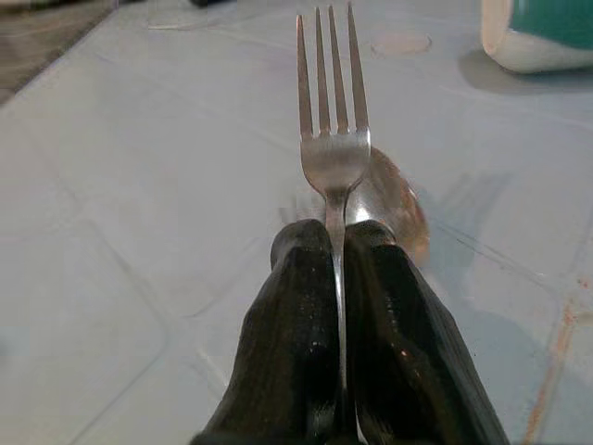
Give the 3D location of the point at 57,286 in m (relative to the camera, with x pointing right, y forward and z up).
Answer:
(-0.103, 0.163, -0.030)

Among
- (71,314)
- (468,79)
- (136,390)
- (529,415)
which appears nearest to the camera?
(529,415)

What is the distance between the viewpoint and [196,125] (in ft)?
0.84

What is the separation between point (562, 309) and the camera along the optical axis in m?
0.12

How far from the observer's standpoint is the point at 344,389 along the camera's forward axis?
0.231ft

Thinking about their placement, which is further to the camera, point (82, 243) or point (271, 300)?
point (82, 243)

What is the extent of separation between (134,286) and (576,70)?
0.907 ft

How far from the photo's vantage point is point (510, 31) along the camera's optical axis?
0.21 m

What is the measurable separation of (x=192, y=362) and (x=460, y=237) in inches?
4.35

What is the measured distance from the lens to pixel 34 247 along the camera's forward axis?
186 mm

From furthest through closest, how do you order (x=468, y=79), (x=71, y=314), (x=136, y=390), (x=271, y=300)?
1. (x=468, y=79)
2. (x=71, y=314)
3. (x=136, y=390)
4. (x=271, y=300)

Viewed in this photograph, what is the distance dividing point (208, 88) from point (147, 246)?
17.1cm

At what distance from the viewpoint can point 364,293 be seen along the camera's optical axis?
0.229 feet

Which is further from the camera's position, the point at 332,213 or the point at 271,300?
the point at 332,213

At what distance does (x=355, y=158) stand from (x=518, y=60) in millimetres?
165

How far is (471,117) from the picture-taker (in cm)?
21.2

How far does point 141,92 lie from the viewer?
319 mm

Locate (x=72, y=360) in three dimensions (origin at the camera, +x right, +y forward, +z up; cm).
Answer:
(-8.0, 13.5, -5.1)

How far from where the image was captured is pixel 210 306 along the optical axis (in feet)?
0.47

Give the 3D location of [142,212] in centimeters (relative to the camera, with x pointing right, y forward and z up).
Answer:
(-7.9, 19.3, 0.2)

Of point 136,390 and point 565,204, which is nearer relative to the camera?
point 136,390

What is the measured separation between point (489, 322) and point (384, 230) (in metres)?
0.06

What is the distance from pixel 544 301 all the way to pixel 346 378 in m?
0.09
